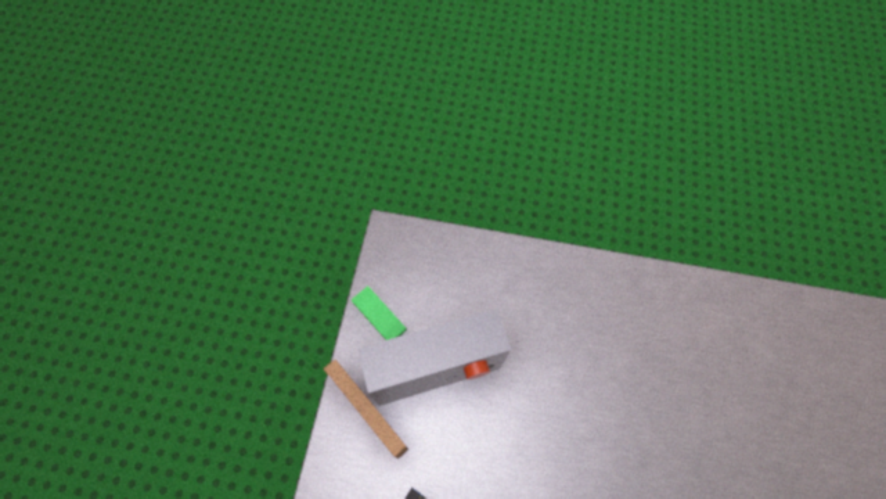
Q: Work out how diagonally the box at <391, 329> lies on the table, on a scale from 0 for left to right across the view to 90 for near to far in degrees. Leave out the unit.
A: 47
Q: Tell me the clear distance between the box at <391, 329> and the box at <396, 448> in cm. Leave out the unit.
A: 7.5
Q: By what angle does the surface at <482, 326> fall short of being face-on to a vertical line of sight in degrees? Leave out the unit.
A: 0
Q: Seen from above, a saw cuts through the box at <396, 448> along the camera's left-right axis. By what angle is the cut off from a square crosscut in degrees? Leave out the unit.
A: 44
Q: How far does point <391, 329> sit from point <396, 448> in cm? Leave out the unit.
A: 18.9
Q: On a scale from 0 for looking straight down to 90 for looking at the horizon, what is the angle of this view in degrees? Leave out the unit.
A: 23
